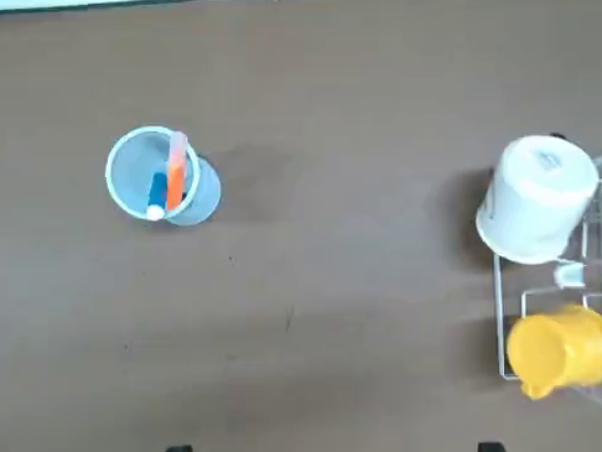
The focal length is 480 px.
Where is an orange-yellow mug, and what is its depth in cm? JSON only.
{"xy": [561, 347], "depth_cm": 41.0}
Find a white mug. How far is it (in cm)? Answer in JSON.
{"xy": [535, 214], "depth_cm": 41.8}
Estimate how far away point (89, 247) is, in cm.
55.9
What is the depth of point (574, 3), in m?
0.561
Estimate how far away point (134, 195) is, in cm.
48.8
